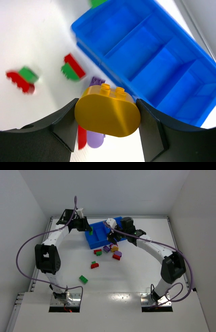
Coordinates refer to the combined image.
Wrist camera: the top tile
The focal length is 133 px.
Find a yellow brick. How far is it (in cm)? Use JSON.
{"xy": [108, 118], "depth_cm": 12.1}
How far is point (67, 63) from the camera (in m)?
0.31
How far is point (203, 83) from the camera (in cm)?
37.7
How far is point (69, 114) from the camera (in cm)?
10.4
